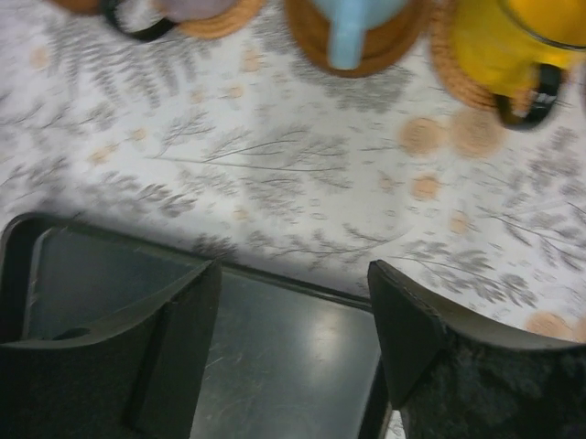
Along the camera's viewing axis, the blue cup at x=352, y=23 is 16.9 cm out.
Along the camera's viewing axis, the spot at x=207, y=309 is 12.7 cm out.
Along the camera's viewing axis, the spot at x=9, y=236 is 29.3 cm out.
